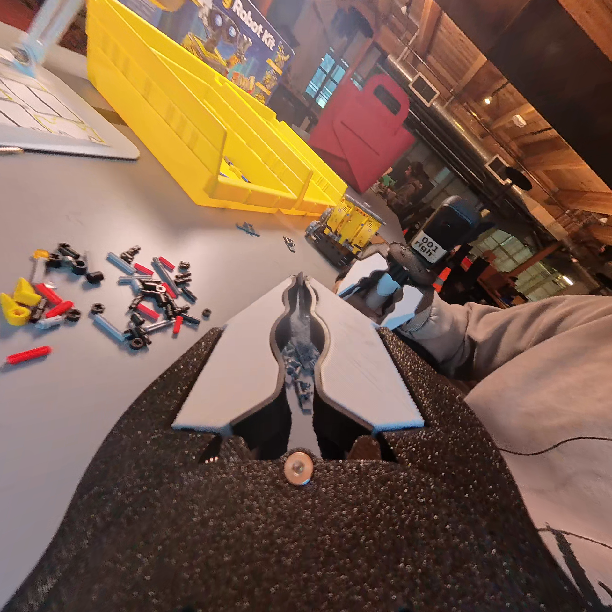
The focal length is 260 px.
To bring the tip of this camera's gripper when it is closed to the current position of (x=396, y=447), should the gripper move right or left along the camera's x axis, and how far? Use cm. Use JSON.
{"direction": "right", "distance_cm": 2.1}

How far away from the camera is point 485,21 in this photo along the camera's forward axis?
2.791 meters

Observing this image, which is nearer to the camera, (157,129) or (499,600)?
(499,600)

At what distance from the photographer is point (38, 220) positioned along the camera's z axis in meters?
0.190

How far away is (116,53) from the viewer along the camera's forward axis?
12.77 inches

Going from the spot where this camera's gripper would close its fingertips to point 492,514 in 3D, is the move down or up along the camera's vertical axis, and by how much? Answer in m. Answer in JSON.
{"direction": "down", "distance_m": 0.054}

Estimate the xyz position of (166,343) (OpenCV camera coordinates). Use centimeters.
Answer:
(-10.4, 2.8, 19.1)

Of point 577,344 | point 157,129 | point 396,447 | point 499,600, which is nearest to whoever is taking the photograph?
point 499,600

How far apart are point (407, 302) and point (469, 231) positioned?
0.100 meters

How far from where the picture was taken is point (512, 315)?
1.334 ft

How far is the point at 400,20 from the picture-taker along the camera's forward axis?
4871 millimetres

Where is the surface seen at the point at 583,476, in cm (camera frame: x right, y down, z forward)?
(23.2, 14.3, 21.5)

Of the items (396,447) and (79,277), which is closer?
(396,447)

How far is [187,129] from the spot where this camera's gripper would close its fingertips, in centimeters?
28.4

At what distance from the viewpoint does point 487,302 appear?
355.2 centimetres

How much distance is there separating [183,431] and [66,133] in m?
0.350

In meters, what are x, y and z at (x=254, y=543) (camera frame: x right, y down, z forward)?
(-0.009, 0.039, 0.042)

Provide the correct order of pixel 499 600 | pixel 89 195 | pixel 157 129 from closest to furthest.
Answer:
pixel 499 600 < pixel 89 195 < pixel 157 129

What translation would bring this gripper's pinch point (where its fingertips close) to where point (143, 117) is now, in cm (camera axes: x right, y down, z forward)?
(-21.3, -23.2, 18.4)

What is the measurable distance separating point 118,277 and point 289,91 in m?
3.480

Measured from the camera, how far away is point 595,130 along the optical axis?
2.819 meters

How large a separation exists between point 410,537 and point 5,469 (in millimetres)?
162

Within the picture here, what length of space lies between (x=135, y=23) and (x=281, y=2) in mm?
358

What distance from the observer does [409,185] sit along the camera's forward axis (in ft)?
15.698

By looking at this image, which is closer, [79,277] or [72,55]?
[79,277]

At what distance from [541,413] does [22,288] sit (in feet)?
1.447

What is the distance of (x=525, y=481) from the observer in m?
0.238
